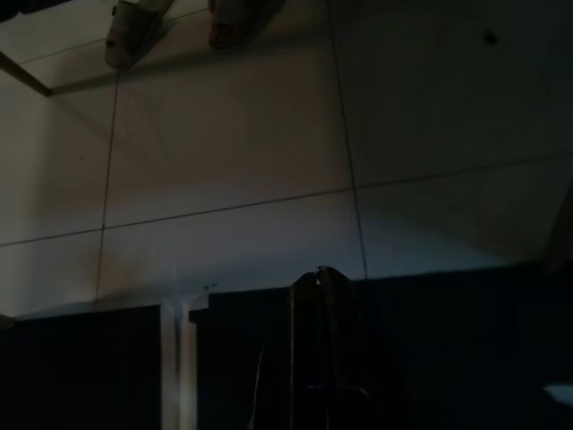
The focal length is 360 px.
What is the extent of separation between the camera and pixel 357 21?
82.0cm

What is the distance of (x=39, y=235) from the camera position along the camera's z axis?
2.954 feet

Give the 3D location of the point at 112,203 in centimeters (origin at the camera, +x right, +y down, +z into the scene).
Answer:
(-40.6, -1.6, 84.5)

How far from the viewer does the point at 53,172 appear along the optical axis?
95.9cm

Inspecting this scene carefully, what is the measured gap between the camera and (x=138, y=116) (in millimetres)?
896

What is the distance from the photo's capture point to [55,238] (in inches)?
34.42

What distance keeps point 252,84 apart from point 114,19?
0.477 metres

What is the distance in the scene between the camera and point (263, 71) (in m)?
0.833

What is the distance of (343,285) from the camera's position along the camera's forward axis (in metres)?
0.093

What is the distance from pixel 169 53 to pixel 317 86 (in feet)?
1.299

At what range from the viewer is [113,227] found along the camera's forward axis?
0.823 metres

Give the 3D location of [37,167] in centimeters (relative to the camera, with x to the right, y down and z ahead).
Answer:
(-68.6, -12.0, 99.6)

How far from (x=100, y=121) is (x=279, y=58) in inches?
19.42

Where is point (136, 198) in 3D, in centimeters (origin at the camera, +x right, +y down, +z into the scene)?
(-34.3, -2.8, 82.9)

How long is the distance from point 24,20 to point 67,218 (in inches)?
31.33

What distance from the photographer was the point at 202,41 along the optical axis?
35.03 inches

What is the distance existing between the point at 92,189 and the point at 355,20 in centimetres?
73.7

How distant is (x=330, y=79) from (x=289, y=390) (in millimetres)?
811
